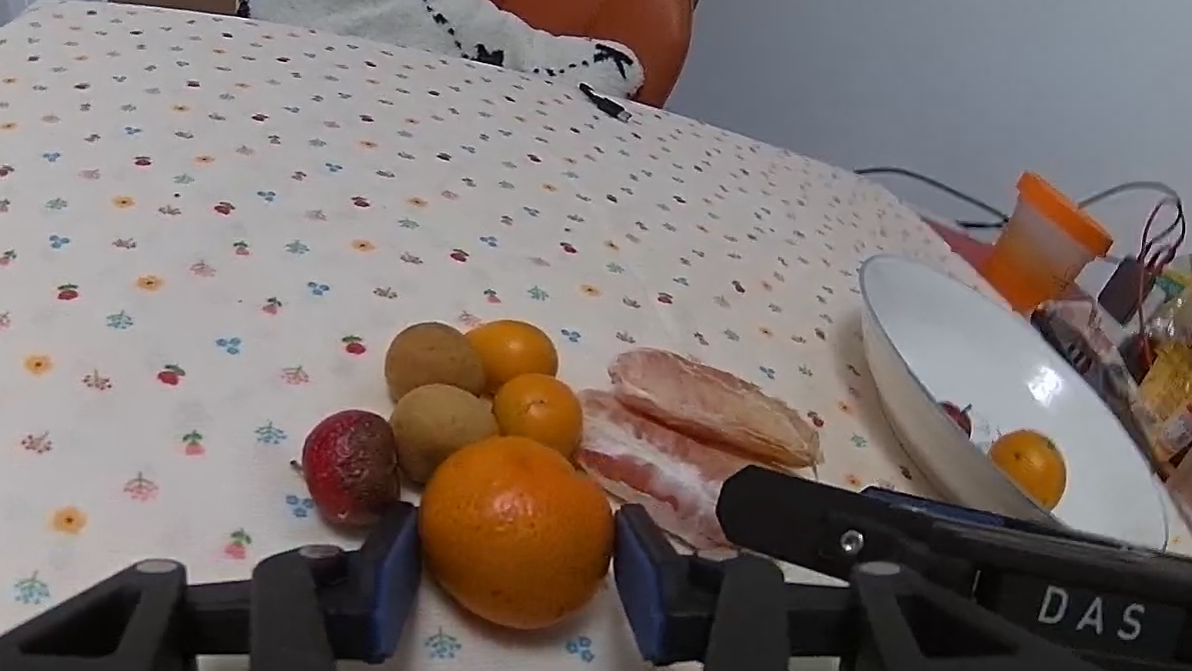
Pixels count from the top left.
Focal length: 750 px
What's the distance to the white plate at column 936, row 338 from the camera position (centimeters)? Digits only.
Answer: 35.8
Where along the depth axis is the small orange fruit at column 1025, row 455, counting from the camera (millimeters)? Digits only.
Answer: 253
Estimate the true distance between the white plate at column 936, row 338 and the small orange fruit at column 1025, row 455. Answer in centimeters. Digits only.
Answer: 11.7
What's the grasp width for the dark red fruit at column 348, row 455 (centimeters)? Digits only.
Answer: 2.1
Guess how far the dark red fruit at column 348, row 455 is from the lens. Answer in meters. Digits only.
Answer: 0.158
